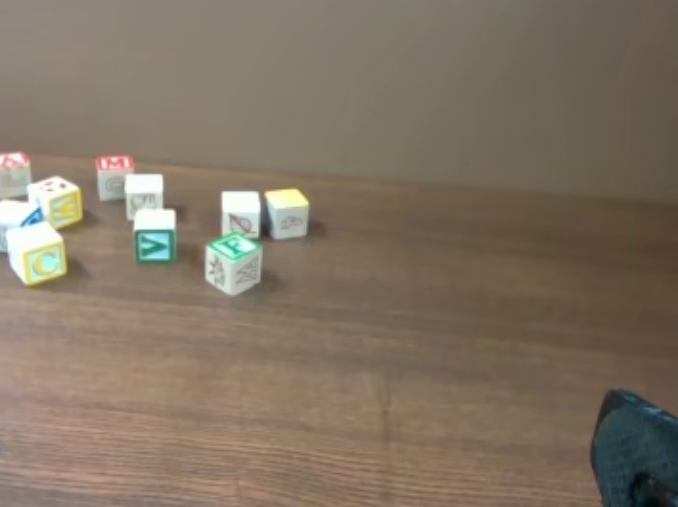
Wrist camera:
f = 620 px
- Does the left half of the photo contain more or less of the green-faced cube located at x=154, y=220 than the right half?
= more
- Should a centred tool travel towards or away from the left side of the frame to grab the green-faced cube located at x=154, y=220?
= towards
